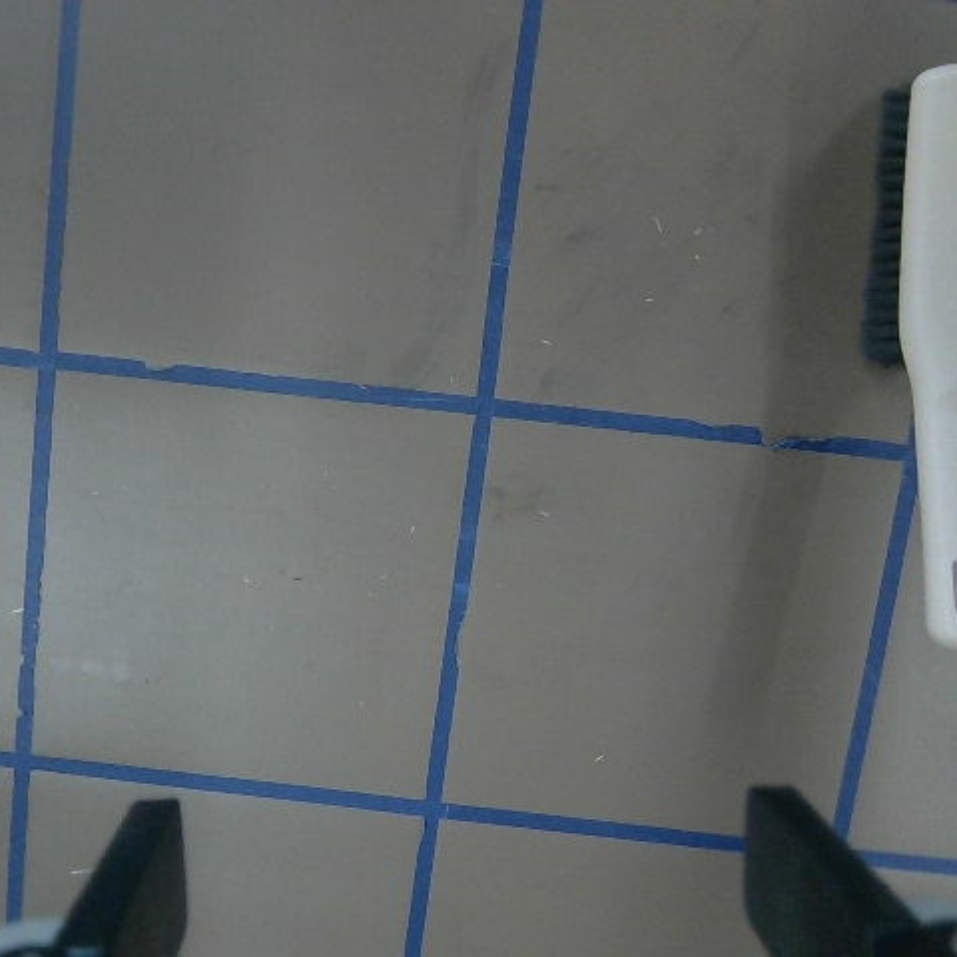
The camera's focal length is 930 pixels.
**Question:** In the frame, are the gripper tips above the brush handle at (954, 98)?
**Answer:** No.

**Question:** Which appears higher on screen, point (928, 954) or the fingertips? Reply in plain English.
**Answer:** The fingertips are higher in the image.

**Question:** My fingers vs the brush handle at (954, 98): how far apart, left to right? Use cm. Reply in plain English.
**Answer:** Maybe 24.8 cm right.

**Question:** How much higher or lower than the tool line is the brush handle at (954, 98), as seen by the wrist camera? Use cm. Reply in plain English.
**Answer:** Shift 20.7 cm up to line up.

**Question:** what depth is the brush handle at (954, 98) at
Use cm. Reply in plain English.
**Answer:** Looks like 42.8 cm.

